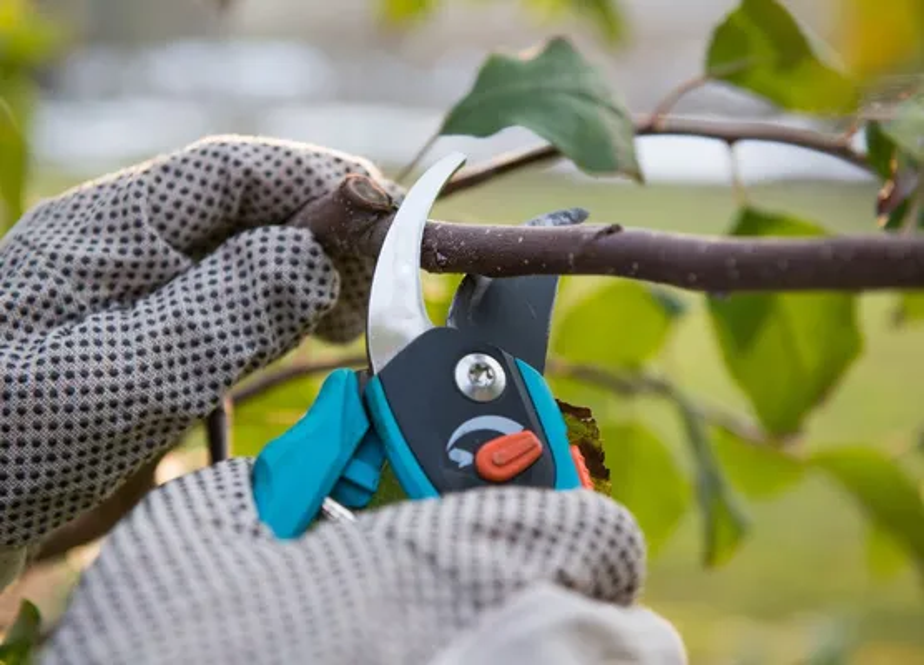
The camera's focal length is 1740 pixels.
For the point at <32, 255> and the blue handle grip at <309, 458>, which is farther from the camera?
the point at <32, 255>
How far away from the viewer does the shear counter-blade sit, in mm?
452 mm
Compute the norm of the vector from the pruning shears at <426, 393> to the shear counter-blade at <404, 270>. Measure in mm.
38 mm
So how far away from us is the pruning shears in this picture, in mm?
432 mm
What is the distance between the camera and the point at <95, 339>, in mm?
482 mm
If you stretched a string from the point at <540, 446> straight to the blue handle grip at <309, 458>, how long would it be, in mm?
57 mm
Which of the point at <821, 83> and the point at <540, 446> is at the front, depth-wise?
the point at <540, 446>
How far would I have to move to get from the point at <821, 83> to the point at <95, 339> in a straight line, in mm?
315 mm
